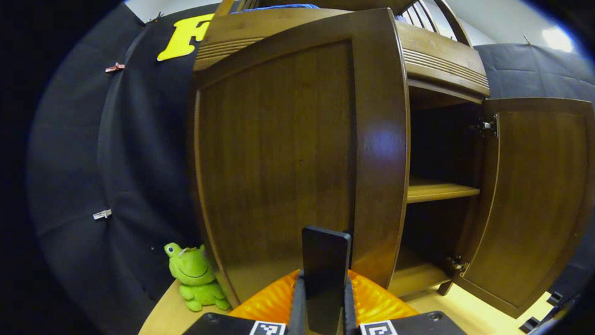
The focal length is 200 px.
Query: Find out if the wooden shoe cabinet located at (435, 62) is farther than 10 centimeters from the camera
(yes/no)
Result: yes
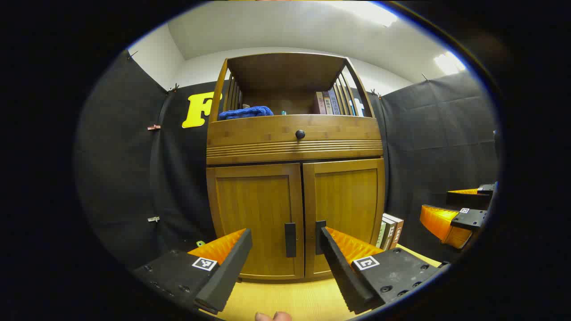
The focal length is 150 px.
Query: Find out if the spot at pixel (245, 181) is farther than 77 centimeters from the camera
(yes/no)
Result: no
